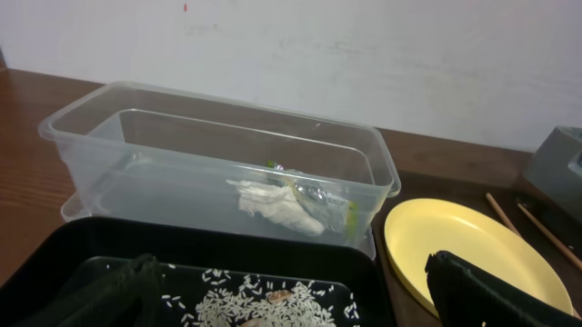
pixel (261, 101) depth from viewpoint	596 millimetres
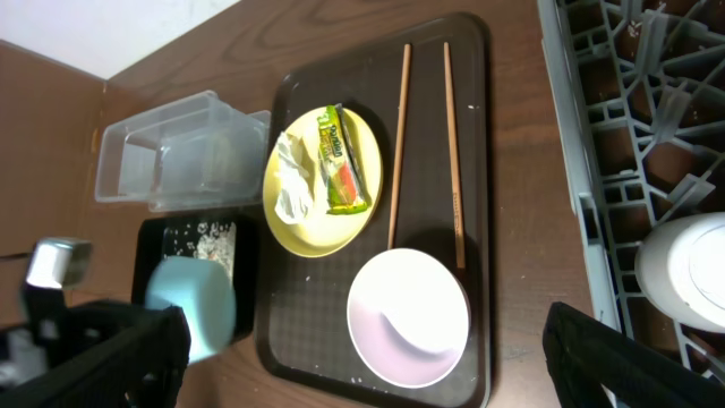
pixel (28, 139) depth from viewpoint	818 millimetres
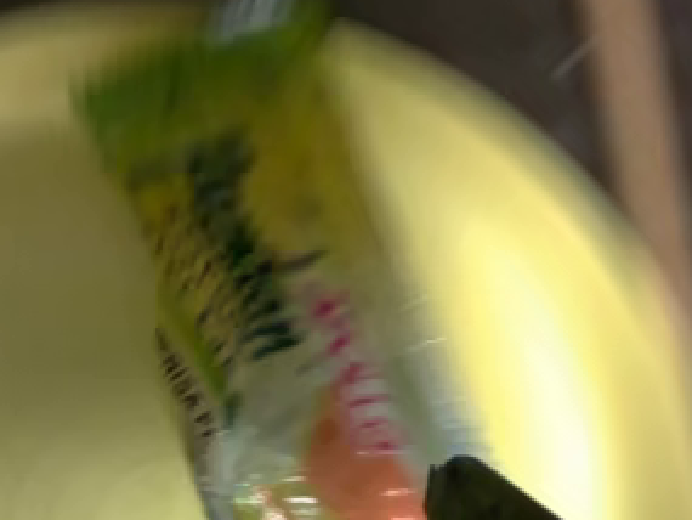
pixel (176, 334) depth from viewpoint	126 millimetres
